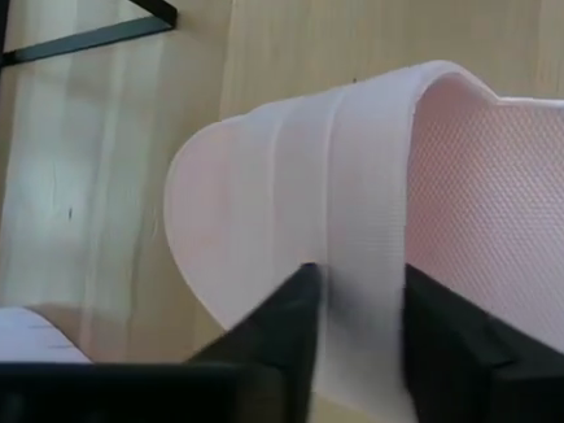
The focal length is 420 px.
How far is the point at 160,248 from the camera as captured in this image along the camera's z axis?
0.224 metres

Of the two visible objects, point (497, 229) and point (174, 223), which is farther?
point (174, 223)

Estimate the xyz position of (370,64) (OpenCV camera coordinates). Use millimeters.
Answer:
(37, -61, 171)

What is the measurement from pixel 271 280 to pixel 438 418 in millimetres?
75

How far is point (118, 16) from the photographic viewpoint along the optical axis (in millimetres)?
267

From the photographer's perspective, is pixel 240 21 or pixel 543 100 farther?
pixel 240 21

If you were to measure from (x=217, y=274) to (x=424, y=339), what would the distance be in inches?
4.54

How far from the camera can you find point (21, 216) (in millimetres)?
299

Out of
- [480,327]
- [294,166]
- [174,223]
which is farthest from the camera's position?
[174,223]

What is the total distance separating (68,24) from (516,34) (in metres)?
0.283

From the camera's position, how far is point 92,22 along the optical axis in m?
0.280

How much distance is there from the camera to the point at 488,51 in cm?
14.6

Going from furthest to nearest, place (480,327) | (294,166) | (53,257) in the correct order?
(53,257)
(294,166)
(480,327)

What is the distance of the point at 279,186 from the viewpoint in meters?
0.125

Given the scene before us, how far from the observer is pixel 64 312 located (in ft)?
0.857

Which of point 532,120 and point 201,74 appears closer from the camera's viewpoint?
point 532,120

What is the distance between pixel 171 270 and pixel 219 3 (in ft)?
0.464

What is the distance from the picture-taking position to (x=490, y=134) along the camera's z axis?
0.130 metres

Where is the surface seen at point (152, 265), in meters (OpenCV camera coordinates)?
(-0.068, 0.028, 0.226)

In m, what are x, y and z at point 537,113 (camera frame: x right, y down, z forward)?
(0.080, -0.031, 0.125)

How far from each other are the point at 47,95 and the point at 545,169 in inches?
12.08

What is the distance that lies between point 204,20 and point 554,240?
0.197m

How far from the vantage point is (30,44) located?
31.8 cm
